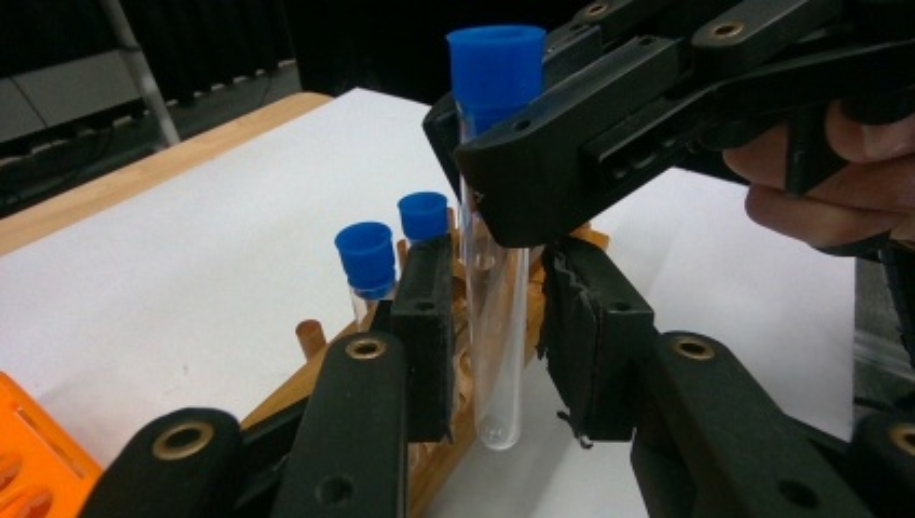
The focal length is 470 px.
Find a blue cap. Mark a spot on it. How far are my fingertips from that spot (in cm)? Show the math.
Where the fingertips would meet: pixel (497, 291), depth: about 11.4 cm
Blue cap: pixel (363, 240), depth: about 13.5 cm
Ahead = object depth - fingertip depth = 13.5 - 11.4 = 2.1 cm
Right of the fingertips: about -3.7 cm
Down from the fingertips: about -1.3 cm
Distance = sqrt(ahead^2 + right^2 + down^2) = sqrt(2.1^2 + (-3.7)^2 + (-1.3)^2) = 4.4 cm
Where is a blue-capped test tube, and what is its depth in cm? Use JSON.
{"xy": [497, 52], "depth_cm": 6.3}
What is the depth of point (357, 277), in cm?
13.6
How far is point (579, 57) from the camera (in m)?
0.109
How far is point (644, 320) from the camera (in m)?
0.069
